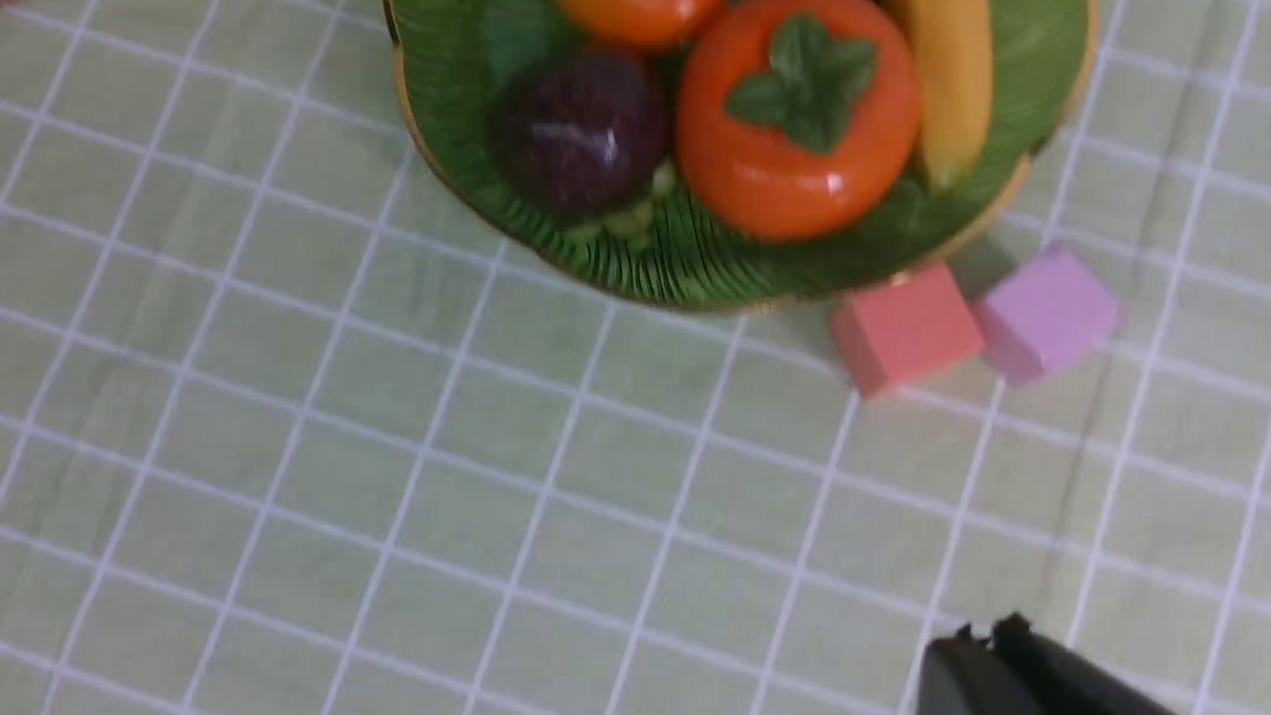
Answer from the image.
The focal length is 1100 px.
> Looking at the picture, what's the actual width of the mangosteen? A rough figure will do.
2 inches
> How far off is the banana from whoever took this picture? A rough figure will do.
15 inches
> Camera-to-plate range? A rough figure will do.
17 inches
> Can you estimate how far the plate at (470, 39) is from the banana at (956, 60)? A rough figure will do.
7 inches
